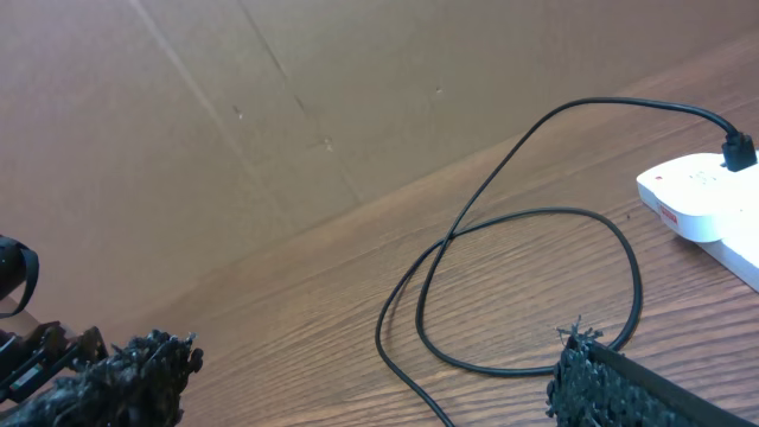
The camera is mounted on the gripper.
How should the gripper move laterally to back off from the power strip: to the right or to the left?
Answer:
Left
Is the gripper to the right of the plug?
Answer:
No
